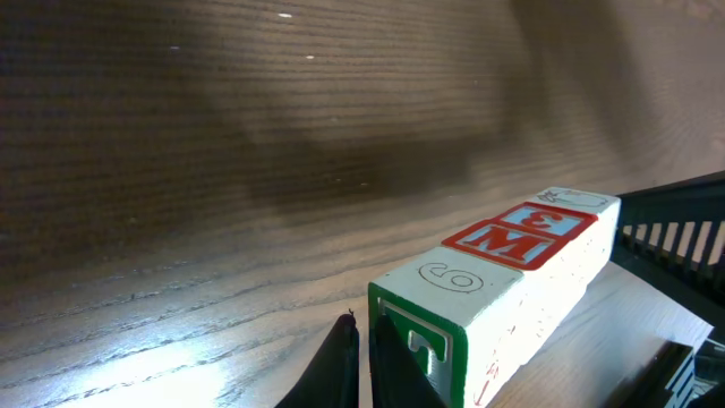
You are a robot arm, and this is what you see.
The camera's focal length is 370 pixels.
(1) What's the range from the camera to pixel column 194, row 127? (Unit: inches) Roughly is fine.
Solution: That's 5 inches.
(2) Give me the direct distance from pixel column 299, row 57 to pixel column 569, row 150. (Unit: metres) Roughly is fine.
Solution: It comes to 0.23 metres.
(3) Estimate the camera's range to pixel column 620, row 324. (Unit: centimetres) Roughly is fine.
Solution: Roughly 36 centimetres.
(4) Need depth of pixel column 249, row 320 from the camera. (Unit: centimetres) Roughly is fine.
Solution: I'd estimate 14 centimetres.
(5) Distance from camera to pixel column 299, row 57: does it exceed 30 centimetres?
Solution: No
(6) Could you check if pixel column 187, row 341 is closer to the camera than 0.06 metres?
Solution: No
